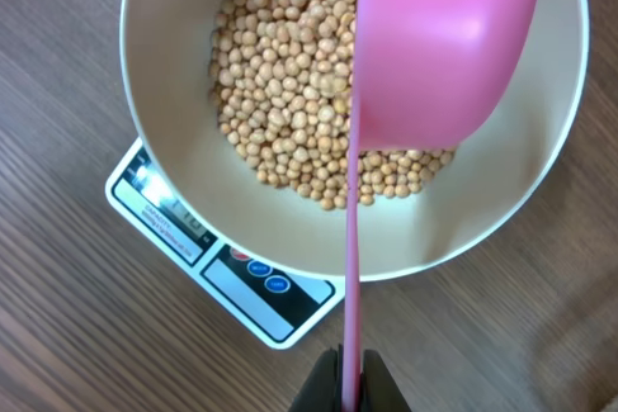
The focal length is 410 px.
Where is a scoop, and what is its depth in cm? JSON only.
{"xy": [438, 39], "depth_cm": 10.2}
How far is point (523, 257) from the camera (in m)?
0.259
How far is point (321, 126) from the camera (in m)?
0.192
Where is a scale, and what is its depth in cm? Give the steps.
Location: (277, 301)
Edges: (111, 176), (316, 322)
Apparent size = √((316 − 111)² + (322 − 176)²) = 252 px
True size ≈ 15.3 cm
Distance from the camera = focal length × true size / apparent size = 410 × 15.3 / 252 = 24.9 cm
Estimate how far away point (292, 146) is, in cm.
19.6
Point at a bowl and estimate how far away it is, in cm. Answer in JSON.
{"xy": [421, 227], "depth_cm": 18.5}
